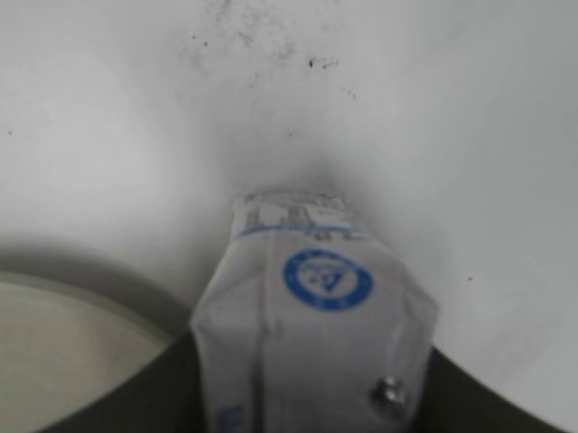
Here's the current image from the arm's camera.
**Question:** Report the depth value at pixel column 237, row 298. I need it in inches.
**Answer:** 3.2 in from the camera.

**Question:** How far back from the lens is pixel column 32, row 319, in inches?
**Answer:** 6.2 in from the camera.

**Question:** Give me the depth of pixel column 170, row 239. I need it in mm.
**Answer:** It's roughly 172 mm from the lens.

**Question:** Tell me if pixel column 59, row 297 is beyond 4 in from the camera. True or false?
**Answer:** True.

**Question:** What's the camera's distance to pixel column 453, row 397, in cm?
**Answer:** I'd estimate 7.0 cm.

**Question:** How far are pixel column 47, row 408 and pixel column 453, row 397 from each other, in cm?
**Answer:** My estimate is 15.8 cm.

